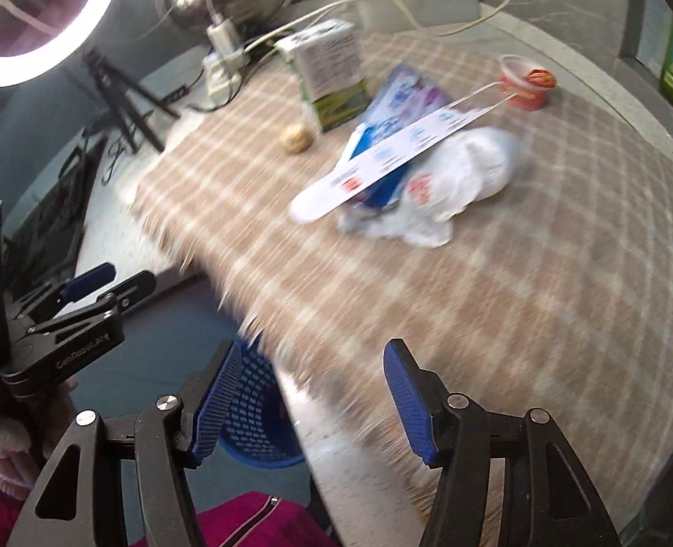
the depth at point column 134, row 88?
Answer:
29.7 centimetres.
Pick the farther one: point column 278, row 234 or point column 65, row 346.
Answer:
Point column 278, row 234.
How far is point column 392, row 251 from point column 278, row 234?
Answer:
9.5 centimetres.
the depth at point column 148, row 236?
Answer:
29.1 centimetres.
